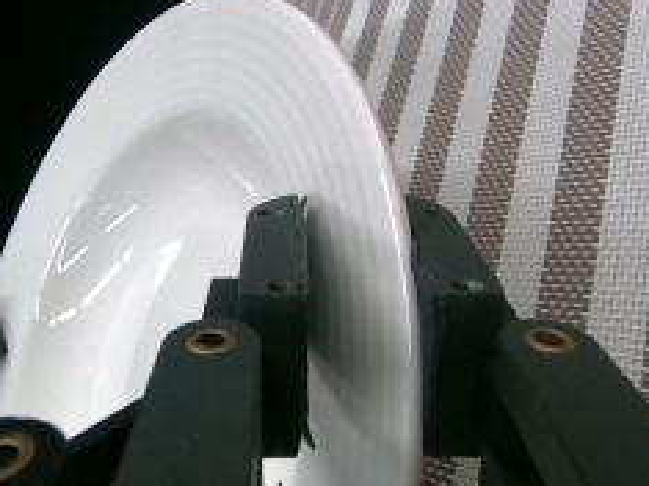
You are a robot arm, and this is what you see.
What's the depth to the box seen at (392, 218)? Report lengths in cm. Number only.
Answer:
No box visible
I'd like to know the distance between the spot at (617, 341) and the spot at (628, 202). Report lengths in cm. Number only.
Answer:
3.0
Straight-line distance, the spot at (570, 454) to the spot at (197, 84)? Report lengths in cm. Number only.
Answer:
13.4
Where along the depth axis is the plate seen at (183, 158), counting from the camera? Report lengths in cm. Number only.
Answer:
18.1
